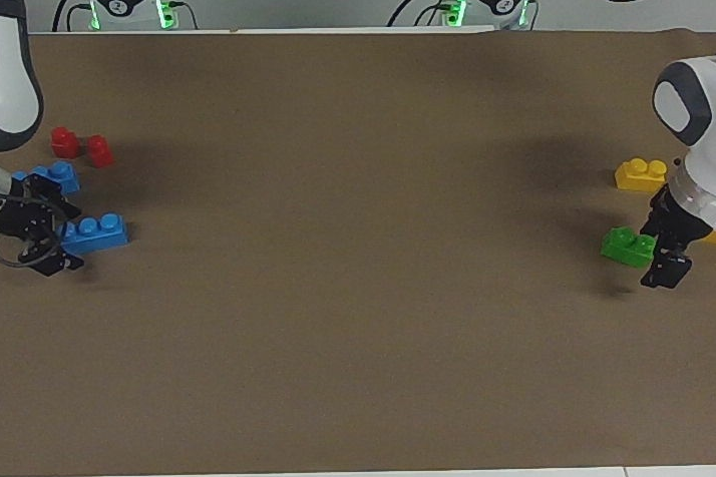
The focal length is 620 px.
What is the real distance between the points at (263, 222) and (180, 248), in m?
0.136
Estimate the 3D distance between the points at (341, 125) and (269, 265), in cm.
29.9
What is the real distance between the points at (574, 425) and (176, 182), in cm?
69.3
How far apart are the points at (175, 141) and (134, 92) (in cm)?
14.5
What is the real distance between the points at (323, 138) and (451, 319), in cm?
38.0
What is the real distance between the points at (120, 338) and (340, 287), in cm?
32.6
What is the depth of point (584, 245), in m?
0.975
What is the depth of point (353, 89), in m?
1.165
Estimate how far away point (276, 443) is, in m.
0.804
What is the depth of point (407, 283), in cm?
94.0
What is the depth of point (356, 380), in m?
0.853
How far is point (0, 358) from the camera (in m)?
0.861
